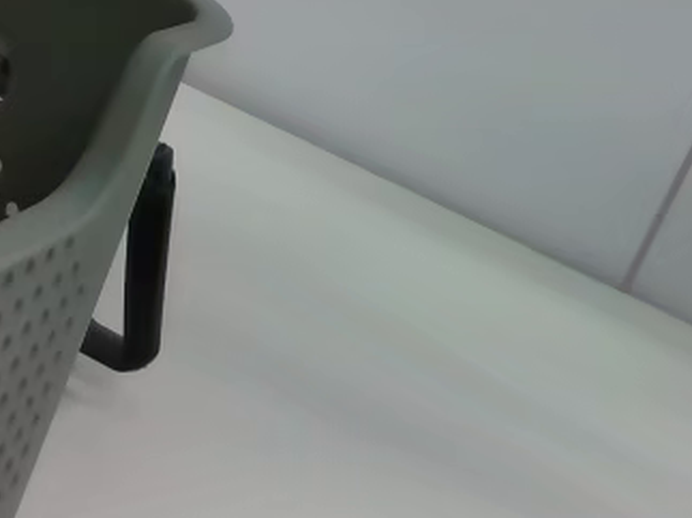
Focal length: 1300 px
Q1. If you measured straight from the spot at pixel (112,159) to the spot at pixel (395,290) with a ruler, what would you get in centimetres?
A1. 47

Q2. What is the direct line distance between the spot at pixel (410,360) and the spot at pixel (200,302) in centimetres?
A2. 11

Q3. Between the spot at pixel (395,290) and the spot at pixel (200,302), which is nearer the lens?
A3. spot at pixel (200,302)

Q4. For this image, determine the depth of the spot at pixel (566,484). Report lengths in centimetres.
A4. 61

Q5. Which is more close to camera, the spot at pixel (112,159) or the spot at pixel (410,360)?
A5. spot at pixel (112,159)

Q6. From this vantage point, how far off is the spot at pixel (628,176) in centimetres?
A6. 90

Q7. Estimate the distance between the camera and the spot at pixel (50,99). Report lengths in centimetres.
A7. 39

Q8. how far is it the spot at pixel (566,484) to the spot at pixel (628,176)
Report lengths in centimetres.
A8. 34

